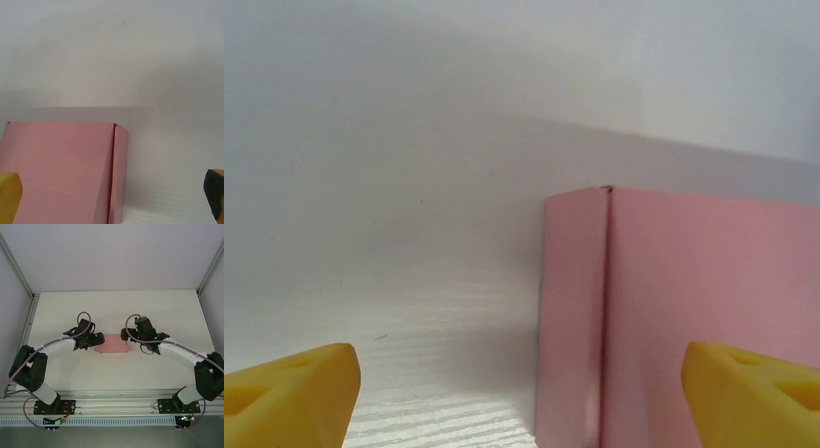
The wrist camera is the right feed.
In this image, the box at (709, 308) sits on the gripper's right.
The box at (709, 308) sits 4.4 inches from the camera.
